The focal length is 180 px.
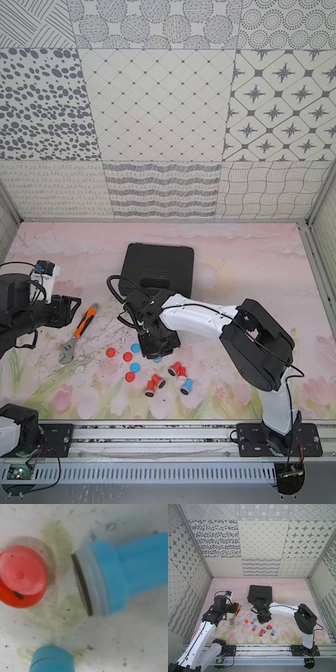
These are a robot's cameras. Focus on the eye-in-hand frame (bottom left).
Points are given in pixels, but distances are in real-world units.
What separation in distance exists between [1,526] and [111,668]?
0.094 metres

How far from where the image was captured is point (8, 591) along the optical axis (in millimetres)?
85

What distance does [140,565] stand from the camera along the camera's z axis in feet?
0.214

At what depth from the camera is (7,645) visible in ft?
0.336

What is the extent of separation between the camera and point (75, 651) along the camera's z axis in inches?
4.15

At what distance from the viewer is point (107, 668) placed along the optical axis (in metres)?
0.112

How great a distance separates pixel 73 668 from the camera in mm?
103

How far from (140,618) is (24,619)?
0.194 feet

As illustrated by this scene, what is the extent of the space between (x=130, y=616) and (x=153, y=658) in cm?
3.0

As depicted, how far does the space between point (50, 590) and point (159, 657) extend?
0.227 feet

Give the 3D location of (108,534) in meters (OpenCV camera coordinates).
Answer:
(0.009, -0.021, 0.078)

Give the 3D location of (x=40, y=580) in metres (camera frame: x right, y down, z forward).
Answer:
(-0.021, -0.003, 0.081)

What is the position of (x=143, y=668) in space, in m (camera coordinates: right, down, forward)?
(0.032, 0.043, 0.113)

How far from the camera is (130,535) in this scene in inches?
3.12

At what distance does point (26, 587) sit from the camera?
0.276 feet

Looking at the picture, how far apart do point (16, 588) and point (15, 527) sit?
0.026 m

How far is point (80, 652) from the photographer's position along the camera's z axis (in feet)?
0.348

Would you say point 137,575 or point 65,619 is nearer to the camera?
point 137,575

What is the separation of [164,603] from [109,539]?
0.130ft
